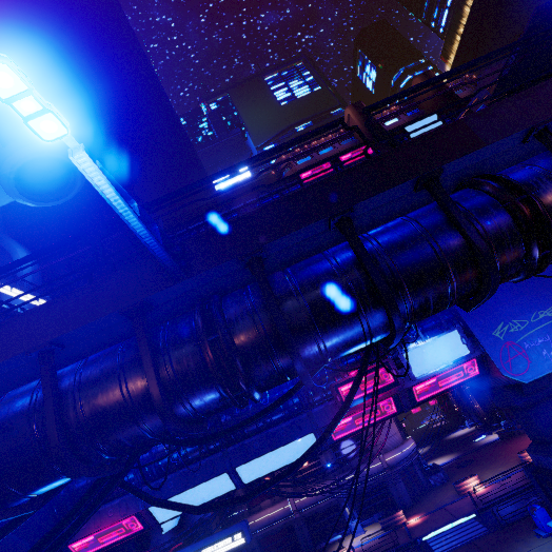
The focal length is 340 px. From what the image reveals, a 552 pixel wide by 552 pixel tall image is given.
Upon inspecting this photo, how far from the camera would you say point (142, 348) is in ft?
16.2

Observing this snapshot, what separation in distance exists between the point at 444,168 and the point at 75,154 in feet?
16.6

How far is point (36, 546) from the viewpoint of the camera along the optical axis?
620cm

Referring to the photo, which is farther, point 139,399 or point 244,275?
point 244,275

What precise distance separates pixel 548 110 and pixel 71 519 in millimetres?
10639

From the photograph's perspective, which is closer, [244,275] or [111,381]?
[111,381]

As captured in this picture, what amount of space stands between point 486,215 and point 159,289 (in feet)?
16.6

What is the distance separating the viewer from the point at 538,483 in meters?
20.6

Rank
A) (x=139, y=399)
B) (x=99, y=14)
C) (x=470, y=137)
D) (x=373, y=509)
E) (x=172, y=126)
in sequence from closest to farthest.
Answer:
(x=139, y=399), (x=470, y=137), (x=373, y=509), (x=99, y=14), (x=172, y=126)

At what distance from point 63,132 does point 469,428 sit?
6767cm

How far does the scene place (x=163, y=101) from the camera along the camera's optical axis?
204 ft

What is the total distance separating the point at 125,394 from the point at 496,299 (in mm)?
20359

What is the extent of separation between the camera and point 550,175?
16.9 ft

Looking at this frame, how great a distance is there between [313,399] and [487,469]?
86.0ft

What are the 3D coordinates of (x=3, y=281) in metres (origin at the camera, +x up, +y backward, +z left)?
(-0.33, -22.69, 18.55)

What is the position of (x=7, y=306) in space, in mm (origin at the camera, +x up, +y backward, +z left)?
(-1969, -22683, 18169)

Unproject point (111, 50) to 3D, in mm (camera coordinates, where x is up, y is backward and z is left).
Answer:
(34930, -49347, 25413)

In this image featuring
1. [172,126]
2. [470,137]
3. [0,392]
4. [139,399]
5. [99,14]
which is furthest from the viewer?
[172,126]

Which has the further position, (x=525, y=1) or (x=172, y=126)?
(x=525, y=1)

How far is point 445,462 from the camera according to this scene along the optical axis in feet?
140

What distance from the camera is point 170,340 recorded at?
5.15 metres

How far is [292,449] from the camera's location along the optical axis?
18774 mm

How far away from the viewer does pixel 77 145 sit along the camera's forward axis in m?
3.23
